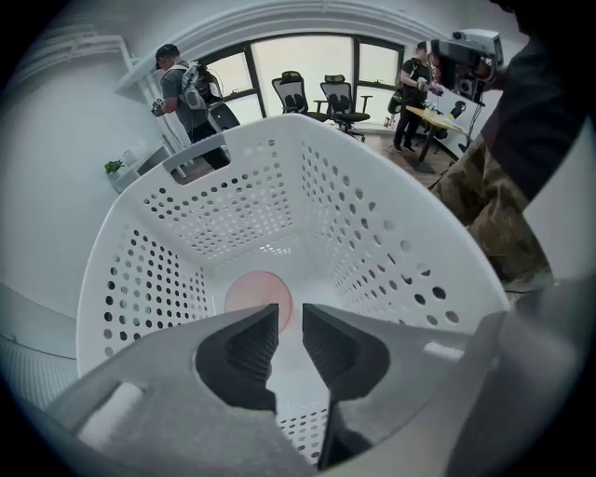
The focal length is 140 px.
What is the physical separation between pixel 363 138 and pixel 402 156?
70.3 cm

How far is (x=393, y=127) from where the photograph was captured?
6.809 feet

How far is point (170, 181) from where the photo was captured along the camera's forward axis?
15.0cm

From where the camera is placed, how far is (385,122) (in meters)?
2.072

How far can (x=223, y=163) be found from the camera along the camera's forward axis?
1.358 m

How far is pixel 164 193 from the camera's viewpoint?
6.12 inches

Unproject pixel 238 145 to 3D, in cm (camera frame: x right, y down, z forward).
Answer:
(-6.9, -11.9, 15.4)

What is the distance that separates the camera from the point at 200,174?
6.359 ft

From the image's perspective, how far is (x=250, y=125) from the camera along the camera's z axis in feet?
0.464

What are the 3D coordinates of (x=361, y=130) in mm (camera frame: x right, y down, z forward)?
(1289, -2024, 2089)

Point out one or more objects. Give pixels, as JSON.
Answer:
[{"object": "cup", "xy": [258, 293]}]

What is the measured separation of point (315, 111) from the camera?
194.6 centimetres
